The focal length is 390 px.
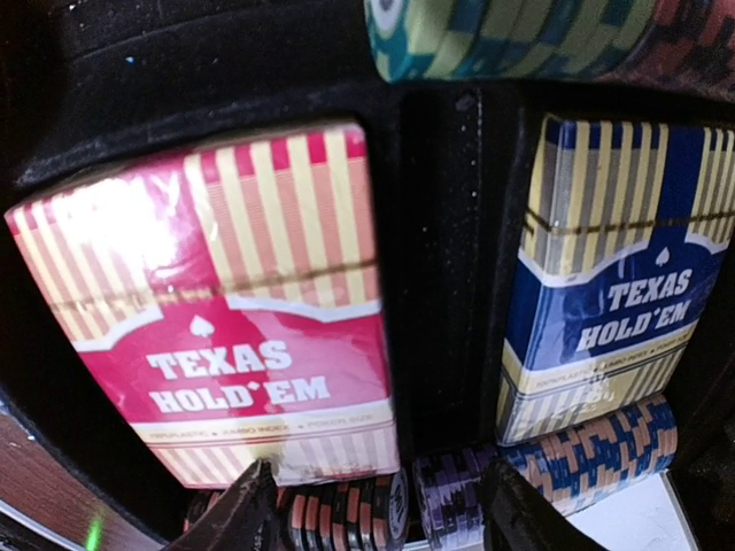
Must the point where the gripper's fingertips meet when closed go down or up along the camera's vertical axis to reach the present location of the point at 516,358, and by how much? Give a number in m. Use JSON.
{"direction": "up", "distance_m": 0.034}

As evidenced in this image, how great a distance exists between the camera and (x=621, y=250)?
0.068 meters

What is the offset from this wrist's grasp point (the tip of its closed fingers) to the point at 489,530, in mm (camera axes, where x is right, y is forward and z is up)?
(29, -9, -13)

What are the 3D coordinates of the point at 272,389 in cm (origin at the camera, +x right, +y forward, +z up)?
(-2.0, 7.4, -2.3)

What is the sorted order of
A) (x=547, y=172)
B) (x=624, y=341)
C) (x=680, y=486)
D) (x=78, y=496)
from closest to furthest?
(x=547, y=172)
(x=624, y=341)
(x=680, y=486)
(x=78, y=496)

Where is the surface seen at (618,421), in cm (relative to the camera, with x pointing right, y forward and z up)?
(8.3, 10.7, -5.0)

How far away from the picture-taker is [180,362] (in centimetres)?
6.7

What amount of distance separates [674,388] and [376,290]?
0.119 m

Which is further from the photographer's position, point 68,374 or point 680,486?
point 680,486

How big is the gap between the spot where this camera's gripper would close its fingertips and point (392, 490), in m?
0.014

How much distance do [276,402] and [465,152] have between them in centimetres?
6.4

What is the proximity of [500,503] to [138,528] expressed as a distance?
0.102m

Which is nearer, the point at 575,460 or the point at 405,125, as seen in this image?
the point at 405,125

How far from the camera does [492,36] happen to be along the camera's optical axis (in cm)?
3.3

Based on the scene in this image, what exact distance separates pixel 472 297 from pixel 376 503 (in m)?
0.066

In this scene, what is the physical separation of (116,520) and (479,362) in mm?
226

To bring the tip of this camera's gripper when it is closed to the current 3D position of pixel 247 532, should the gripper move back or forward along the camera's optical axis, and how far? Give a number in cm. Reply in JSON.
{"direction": "back", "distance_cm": 2.2}

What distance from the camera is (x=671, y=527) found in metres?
0.232

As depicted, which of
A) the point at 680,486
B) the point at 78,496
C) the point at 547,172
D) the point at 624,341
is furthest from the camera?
the point at 78,496

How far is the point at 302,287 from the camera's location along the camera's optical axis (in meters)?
0.062

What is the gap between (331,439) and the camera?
86mm

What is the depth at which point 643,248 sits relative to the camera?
0.069 metres

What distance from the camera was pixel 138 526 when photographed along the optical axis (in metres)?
0.082

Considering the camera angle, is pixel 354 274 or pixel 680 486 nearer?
pixel 354 274

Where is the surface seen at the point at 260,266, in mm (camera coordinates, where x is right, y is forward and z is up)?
(-18, 59, 1)

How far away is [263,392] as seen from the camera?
0.074 metres
